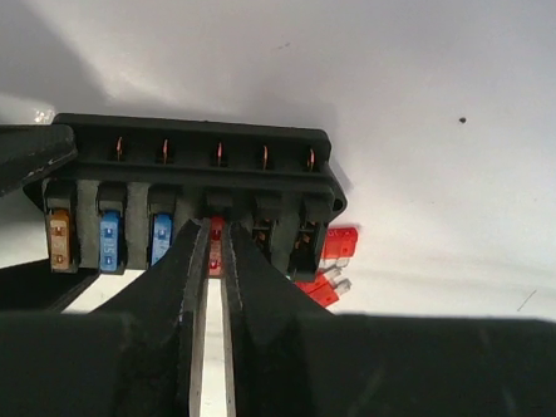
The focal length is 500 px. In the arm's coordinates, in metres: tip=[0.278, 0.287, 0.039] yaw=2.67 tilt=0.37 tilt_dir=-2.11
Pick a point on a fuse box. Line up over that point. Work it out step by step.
Fuse box: at (195, 152)
Going straight down, the gripper lands at: (204, 215)
Gap right in the picture ≈ -0.003 m
Gap up in the picture ≈ 0.014 m
Picture right, in the arm's axes = (cos(yaw), sin(yaw)) = (cos(2.67), sin(2.67)) = (-0.891, 0.454)
Picture up, in the arm's axes = (-sin(yaw), cos(yaw)) = (-0.454, -0.891)
Move = gap right × picture right + gap up × picture up = -0.003 × (-0.891, 0.454) + 0.014 × (-0.454, -0.891) = (-0.004, -0.014) m
Goal = tip + move = (0.278, 0.287) + (-0.004, -0.014) = (0.274, 0.273) m
Length of the move = √((-0.004)² + (-0.014)²) = 0.015 m
Lined up before the move (within 0.02 m)? 0.015 < 0.02, so yes
